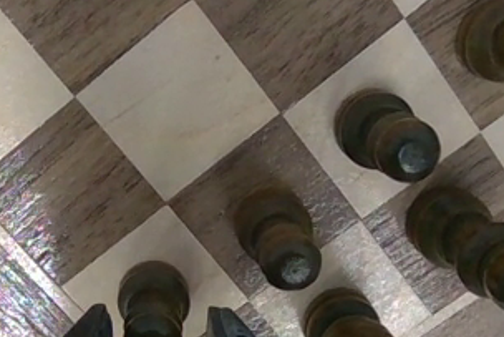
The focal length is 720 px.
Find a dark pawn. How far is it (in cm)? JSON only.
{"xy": [151, 311], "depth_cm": 14.6}
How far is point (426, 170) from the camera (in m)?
0.126
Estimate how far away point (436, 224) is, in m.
0.148
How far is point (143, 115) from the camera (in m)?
0.149
